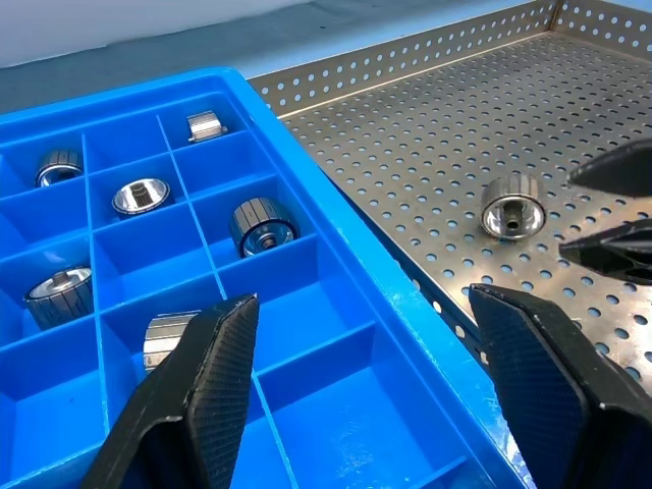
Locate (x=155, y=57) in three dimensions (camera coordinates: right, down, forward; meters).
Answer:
(-0.201, -0.225, 0.471)

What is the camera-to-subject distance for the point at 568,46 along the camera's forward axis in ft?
1.478

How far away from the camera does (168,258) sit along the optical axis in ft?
0.760

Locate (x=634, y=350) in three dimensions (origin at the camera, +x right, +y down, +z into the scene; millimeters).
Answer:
(153, 52, 197)

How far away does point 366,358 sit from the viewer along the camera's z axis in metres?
0.174

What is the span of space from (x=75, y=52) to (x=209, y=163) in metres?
0.379

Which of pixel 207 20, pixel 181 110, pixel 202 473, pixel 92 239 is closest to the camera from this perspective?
pixel 202 473

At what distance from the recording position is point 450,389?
0.120 metres

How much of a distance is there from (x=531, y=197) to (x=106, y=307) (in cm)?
23.4

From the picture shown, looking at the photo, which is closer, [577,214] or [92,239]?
[92,239]

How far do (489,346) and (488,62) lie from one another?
1.410ft

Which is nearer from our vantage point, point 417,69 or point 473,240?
point 473,240

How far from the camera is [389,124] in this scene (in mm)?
359

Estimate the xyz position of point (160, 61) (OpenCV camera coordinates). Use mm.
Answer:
(-191, -215, 462)

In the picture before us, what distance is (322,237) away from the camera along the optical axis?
0.186 metres

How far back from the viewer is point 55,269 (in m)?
0.205

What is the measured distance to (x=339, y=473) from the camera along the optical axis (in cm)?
15.1

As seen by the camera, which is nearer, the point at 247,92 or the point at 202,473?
the point at 202,473

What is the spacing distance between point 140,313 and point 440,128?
28.4cm

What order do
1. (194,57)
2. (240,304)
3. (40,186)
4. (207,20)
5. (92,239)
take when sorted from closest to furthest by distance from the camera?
(240,304), (92,239), (40,186), (194,57), (207,20)

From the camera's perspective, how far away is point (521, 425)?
80mm

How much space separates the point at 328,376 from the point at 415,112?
0.930ft

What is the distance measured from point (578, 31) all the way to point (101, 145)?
0.517m
